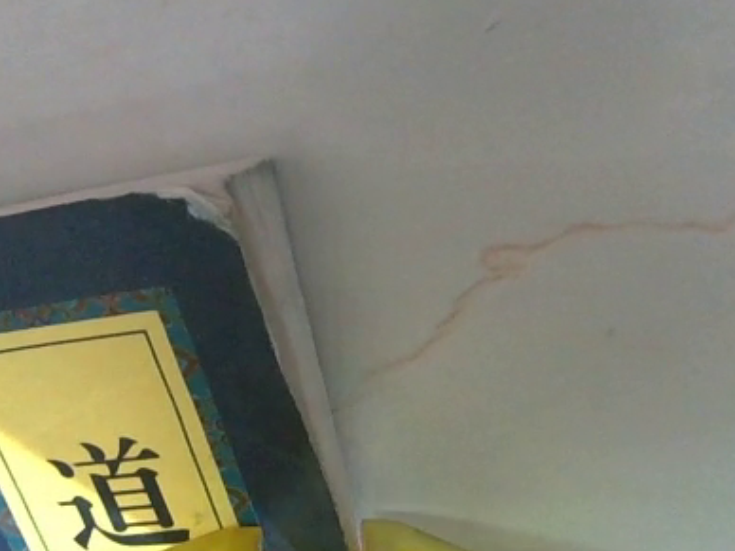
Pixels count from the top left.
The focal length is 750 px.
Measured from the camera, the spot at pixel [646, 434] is 8.5 centimetres away.
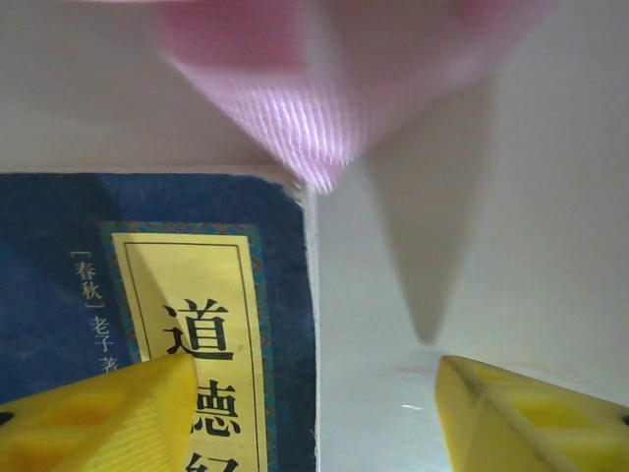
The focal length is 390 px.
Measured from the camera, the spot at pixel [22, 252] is 9.4 centimetres away.
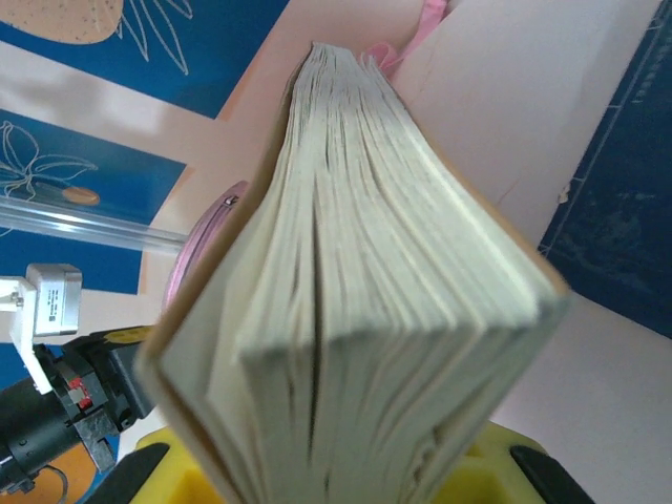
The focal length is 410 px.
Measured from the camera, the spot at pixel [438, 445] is 6.1 centimetres away.
